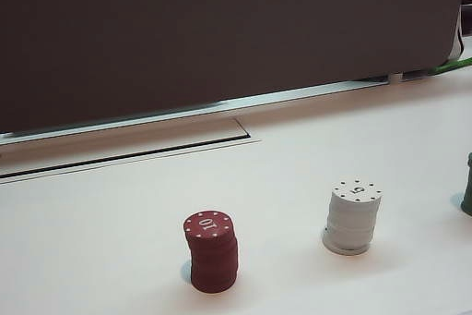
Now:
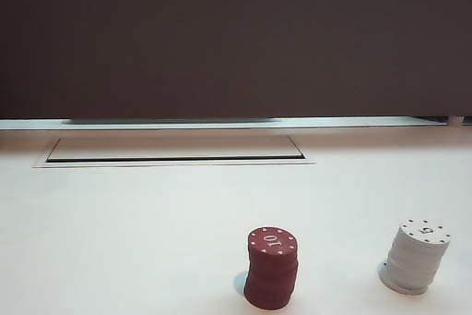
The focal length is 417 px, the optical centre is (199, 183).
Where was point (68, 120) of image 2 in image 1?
[9, 134]
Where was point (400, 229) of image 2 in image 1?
[333, 192]
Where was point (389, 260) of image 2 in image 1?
[329, 225]
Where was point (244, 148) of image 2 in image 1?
[190, 136]
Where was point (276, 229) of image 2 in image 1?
[212, 212]
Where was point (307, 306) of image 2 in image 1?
[253, 282]
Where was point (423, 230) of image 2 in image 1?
[355, 190]
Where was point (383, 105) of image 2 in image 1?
[321, 74]
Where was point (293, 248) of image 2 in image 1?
[228, 227]
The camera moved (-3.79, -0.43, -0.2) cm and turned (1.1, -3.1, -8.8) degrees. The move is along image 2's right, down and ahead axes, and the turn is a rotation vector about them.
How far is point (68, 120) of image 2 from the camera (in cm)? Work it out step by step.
In image 1: (9, 134)
Lens distortion: small
Without the rotation = (9, 134) rotated by (-1.1, 3.1, 8.8) degrees = (45, 117)
Disparity in x = 45 − 68 = -23 px
Pixels from centre = 45 − 199 = -154 px
Depth = (focal length × move right − pixels from centre × move ahead) / disparity = (417 × (-3.79) − (-154) × (-0.2)) / (-23) = (-1580.43 − 30.8) / (-23) = -1611.23 / (-23) = 70.1 cm
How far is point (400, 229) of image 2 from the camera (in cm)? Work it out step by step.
In image 1: (333, 192)
Lens distortion: small
Without the rotation = (333, 192) rotated by (-1.1, 3.1, 8.8) degrees = (355, 223)
Disparity in x = 355 − 400 = -45 px
Pixels from centre = 355 − 199 = 156 px
Depth = (focal length × move right − pixels from centre × move ahead) / disparity = (417 × (-3.79) − 156 × (-0.2)) / (-45) = (-1580.43 − (-31.2)) / (-45) = -1549.23 / (-45) = 34.4 cm
